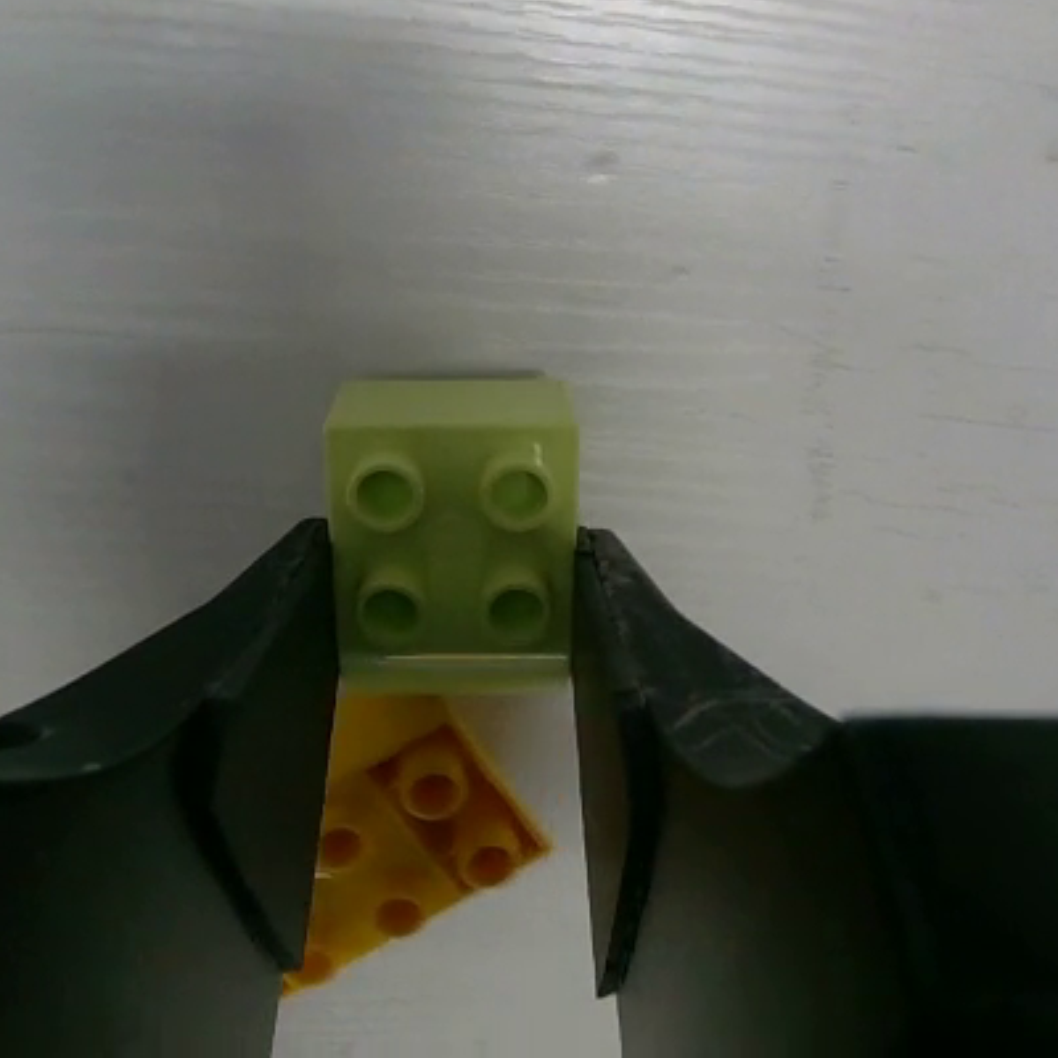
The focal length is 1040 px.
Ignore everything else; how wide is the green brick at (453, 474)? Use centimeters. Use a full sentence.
The green brick at (453, 474) has a width of 3.1cm.
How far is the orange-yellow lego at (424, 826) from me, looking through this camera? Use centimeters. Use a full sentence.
The camera sees the orange-yellow lego at (424, 826) at a depth of 15.3cm.
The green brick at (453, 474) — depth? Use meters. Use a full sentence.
The camera sees the green brick at (453, 474) at a depth of 0.131m.
